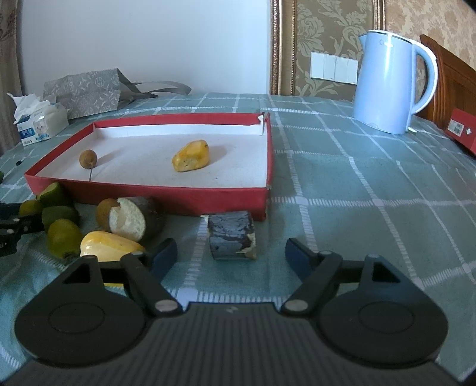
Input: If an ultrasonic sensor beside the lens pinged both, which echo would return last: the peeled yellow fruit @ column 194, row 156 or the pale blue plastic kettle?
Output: the pale blue plastic kettle
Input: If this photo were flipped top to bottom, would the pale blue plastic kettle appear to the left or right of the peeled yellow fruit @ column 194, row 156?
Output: right
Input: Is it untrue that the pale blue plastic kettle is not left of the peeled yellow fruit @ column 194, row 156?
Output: no
